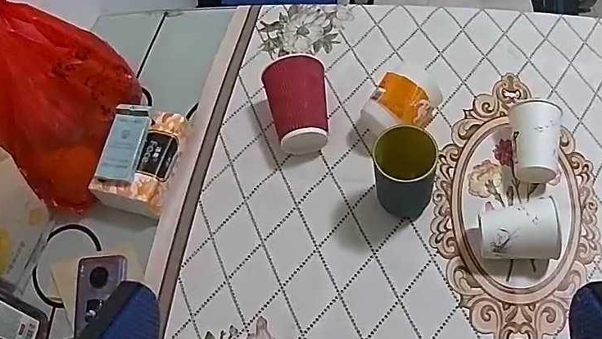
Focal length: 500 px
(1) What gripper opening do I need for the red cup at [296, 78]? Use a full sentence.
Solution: Edge to edge, the red cup at [296, 78] spans 0.071 m.
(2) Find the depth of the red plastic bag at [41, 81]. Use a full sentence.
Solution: The red plastic bag at [41, 81] appears at a camera distance of 0.551 m.
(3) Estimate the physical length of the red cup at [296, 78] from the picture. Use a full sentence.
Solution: Measured end to end, the red cup at [296, 78] is approximately 0.128 m.
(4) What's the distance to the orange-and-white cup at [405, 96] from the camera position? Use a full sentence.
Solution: Measured from the camera, the orange-and-white cup at [405, 96] is 0.618 m away.
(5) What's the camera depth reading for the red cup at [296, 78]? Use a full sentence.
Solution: The red cup at [296, 78] sits 0.634 m from the camera.
